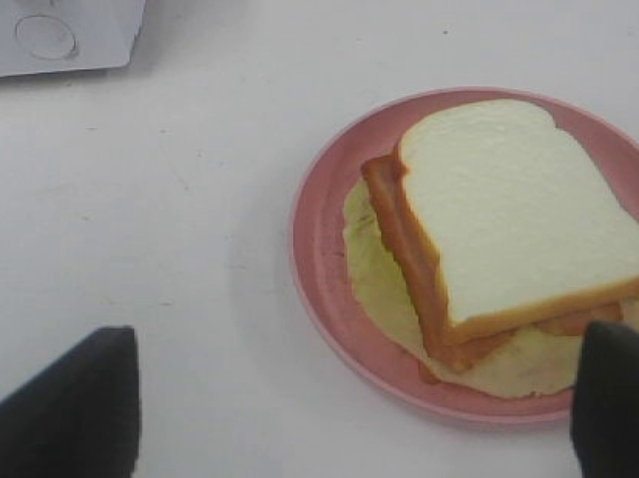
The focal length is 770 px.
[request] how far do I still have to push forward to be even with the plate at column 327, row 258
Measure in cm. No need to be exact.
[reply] 27
